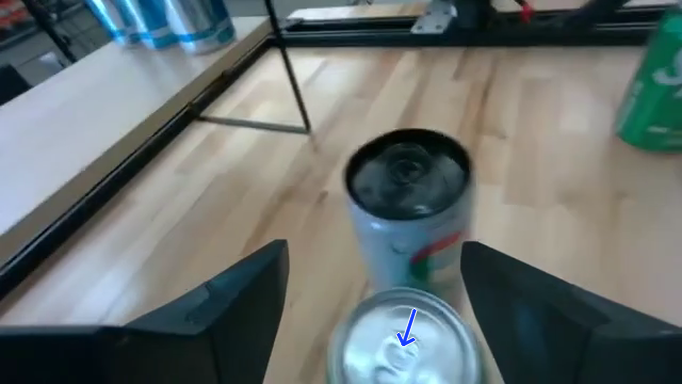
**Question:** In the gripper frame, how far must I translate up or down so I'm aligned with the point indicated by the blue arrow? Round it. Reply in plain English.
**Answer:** Move 4 cm down.

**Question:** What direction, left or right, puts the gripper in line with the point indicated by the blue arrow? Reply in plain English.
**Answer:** Hmm, right.

